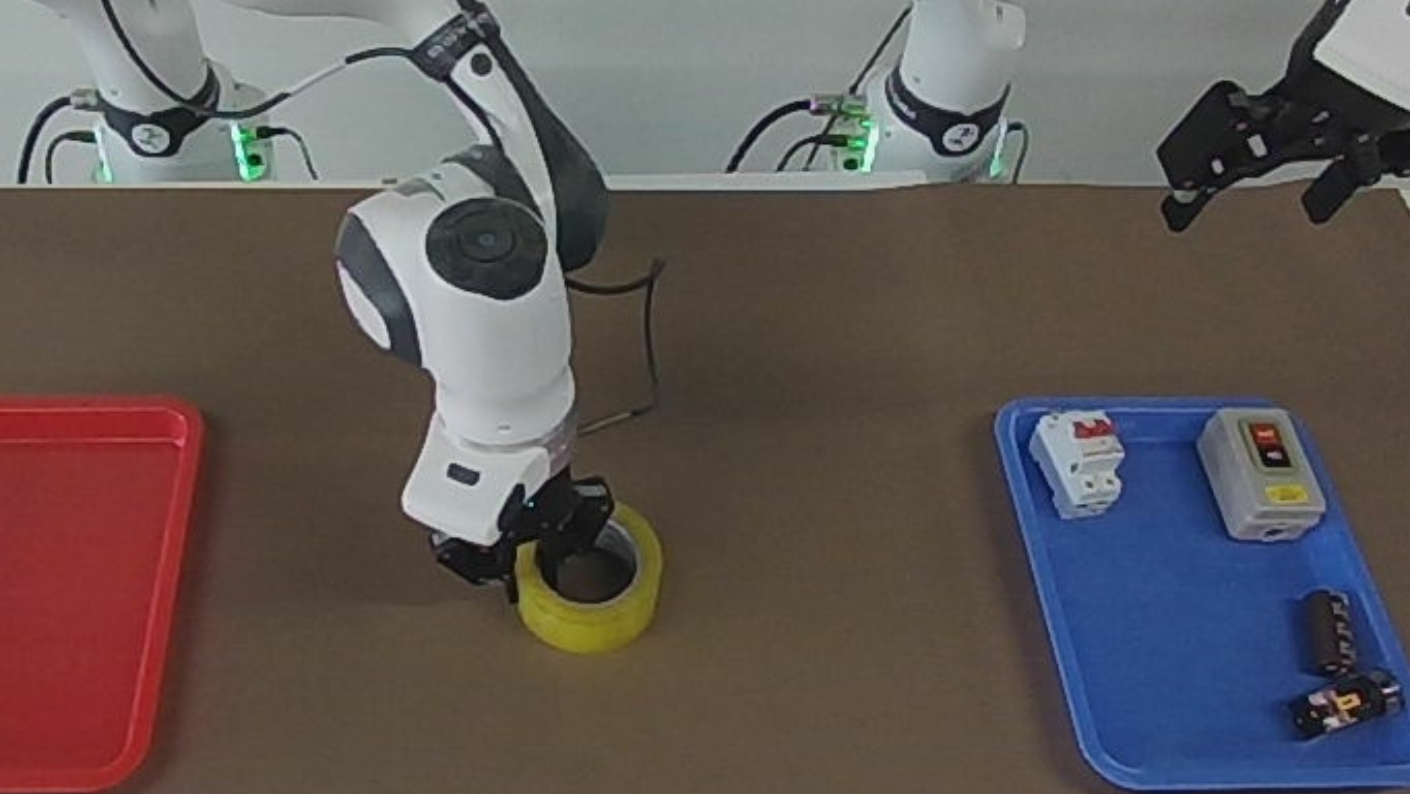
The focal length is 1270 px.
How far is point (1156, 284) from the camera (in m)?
1.183
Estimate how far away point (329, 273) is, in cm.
117.9
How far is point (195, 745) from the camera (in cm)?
90.7
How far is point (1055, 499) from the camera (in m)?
1.026
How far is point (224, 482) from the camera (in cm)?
103.7
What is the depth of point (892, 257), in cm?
120.3
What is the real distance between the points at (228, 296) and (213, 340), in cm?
4.9
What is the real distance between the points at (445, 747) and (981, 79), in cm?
83.8
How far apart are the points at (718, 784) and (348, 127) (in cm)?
136.5
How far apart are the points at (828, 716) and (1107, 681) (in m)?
0.210
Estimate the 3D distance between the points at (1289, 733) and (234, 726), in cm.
76.8
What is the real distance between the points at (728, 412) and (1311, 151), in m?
0.504
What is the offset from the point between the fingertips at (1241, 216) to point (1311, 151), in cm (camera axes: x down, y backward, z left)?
-2.0, 8.1, 0.6
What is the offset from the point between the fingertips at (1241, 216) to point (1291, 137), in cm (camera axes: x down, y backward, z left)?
-2.8, 8.2, 1.7
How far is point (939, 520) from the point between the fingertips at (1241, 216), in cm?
35.3
